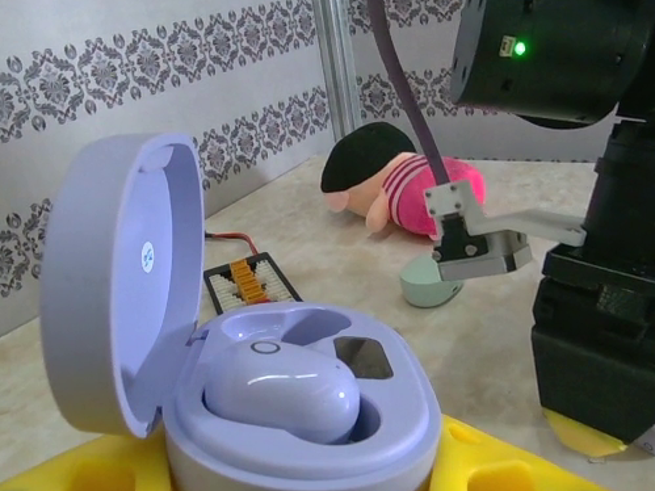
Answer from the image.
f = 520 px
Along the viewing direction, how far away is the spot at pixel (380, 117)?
Approx. 860 mm.
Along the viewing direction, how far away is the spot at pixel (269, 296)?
Approx. 432 mm.
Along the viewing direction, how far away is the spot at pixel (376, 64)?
Approx. 821 mm.
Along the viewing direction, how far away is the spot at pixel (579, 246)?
Approx. 232 mm.
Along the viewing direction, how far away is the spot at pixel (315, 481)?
Approx. 60 mm.
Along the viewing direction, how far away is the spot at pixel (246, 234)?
Approx. 602 mm.
